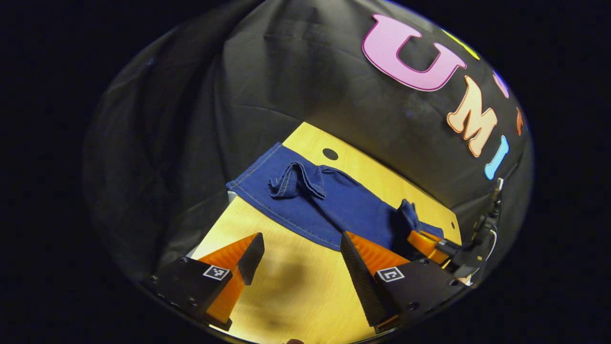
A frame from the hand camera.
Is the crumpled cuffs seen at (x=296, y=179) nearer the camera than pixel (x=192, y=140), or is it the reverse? Of pixel (x=192, y=140) and the crumpled cuffs seen at (x=296, y=179), the one nearer the lens is the crumpled cuffs seen at (x=296, y=179).
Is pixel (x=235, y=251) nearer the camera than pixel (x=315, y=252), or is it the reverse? Of pixel (x=315, y=252) and pixel (x=235, y=251), the one nearer the lens is pixel (x=235, y=251).
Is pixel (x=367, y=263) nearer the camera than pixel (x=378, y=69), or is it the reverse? Of pixel (x=378, y=69) and pixel (x=367, y=263), the one nearer the lens is pixel (x=367, y=263).
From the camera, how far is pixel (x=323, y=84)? Pixel (x=323, y=84) is at a depth of 15.0 inches.
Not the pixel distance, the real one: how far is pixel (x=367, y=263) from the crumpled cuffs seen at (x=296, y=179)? The segment joining pixel (x=367, y=263) and the crumpled cuffs seen at (x=296, y=179) has a length of 8.4 inches.
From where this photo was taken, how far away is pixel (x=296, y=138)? From where the picture was taken, pixel (x=296, y=138) is about 17.0 inches away.
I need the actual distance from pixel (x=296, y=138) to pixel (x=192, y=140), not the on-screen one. The Euclidean distance from pixel (x=296, y=138) to pixel (x=192, y=140) measures 15.8 inches.
